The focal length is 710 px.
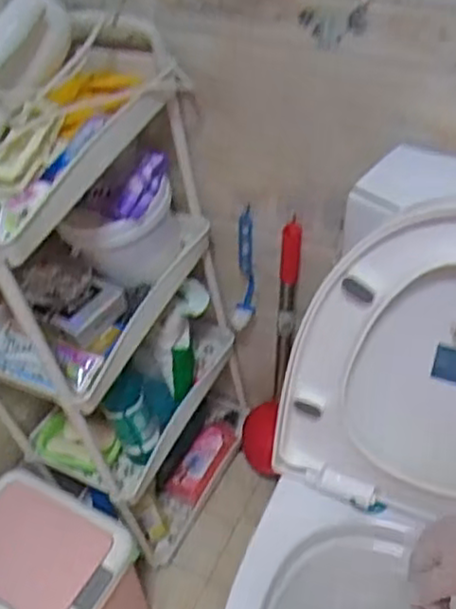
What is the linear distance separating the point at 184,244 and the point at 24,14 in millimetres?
411

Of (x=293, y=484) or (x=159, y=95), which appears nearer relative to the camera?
(x=159, y=95)

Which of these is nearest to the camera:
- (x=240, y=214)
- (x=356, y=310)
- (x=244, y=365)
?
(x=356, y=310)

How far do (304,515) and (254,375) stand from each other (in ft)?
1.390

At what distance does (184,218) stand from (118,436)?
1.167ft

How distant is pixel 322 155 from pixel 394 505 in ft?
1.536

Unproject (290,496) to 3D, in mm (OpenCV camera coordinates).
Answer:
(87, 265, 974)

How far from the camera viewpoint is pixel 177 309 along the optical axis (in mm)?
1099

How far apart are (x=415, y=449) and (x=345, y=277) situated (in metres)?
0.256

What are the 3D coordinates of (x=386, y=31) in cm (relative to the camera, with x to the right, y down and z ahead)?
(16.8, -29.0, 76.0)

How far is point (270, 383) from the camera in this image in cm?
137.9

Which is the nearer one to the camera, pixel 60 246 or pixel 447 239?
pixel 447 239

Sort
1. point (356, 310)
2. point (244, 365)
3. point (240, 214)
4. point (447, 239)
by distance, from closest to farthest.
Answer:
point (447, 239), point (356, 310), point (240, 214), point (244, 365)

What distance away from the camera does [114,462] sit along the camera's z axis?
116.5 centimetres

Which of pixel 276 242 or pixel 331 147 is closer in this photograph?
pixel 331 147

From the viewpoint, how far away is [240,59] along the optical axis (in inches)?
33.63

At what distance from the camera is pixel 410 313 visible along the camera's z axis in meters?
0.769

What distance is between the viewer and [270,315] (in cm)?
121.0

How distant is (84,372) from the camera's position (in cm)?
90.4

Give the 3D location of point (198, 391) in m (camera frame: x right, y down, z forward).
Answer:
(-0.051, 0.149, 1.219)

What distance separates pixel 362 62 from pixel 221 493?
913 mm

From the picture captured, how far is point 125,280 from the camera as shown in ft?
3.265

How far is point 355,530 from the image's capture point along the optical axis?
0.953 meters
